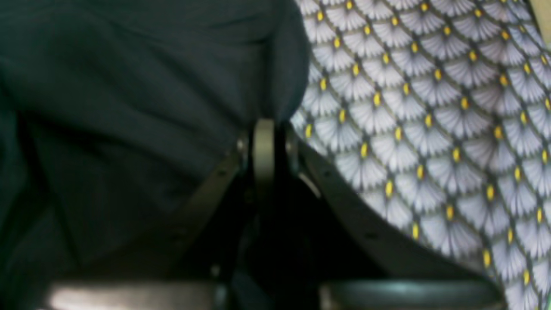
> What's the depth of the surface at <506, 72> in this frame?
6.8 inches
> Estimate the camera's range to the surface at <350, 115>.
6.6 inches
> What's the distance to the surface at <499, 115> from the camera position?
6.6 inches
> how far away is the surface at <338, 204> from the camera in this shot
2.7 inches
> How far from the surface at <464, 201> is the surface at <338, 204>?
5.3 inches
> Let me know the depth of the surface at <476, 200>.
6.0 inches
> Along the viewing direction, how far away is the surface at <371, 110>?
6.7 inches
